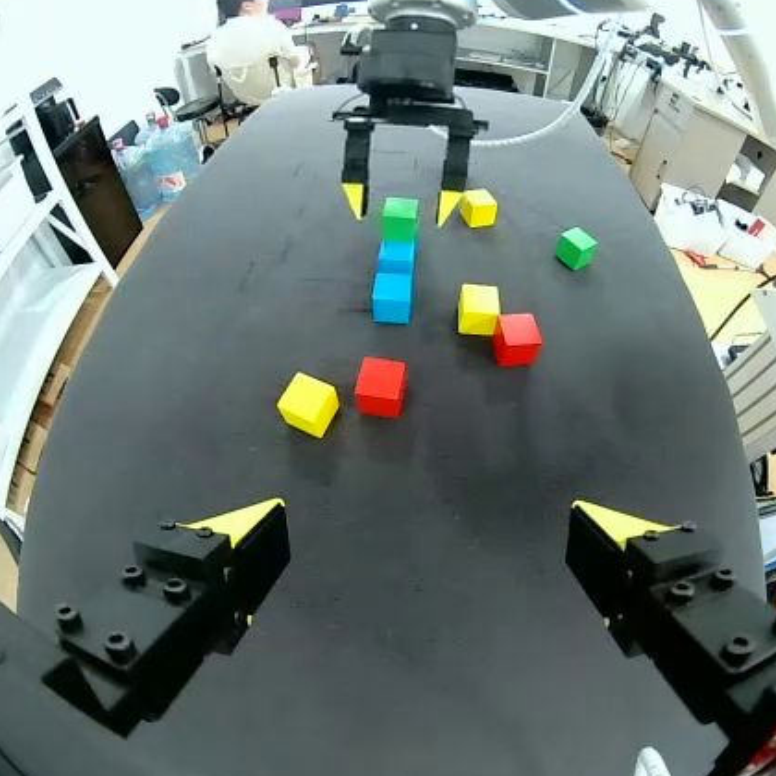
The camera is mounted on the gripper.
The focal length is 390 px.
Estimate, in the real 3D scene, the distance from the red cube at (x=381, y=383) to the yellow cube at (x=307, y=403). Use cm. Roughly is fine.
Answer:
5
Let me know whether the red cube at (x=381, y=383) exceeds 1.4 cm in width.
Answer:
Yes
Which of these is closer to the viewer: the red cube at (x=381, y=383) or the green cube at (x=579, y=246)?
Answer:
red cube
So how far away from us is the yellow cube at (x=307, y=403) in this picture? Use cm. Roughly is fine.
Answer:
26
